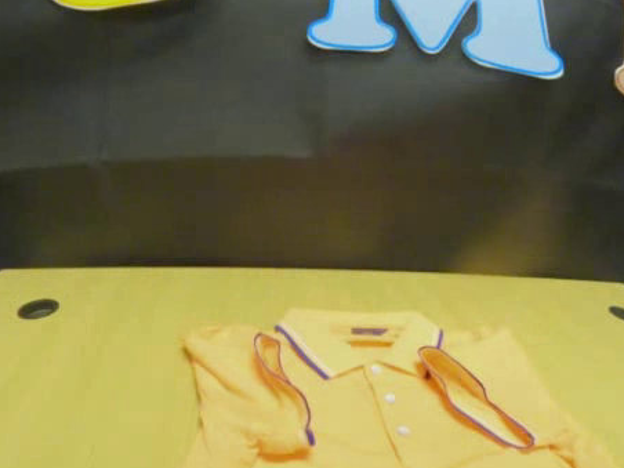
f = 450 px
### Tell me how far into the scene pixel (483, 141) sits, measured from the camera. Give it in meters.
0.589 m

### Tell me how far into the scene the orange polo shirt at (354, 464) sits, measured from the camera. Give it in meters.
0.258 m

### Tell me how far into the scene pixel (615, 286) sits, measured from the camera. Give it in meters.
0.647 m

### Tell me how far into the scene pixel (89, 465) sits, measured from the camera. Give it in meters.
0.239 m

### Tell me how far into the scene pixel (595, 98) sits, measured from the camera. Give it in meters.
0.543 m

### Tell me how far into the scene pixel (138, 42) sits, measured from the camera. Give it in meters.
0.520 m

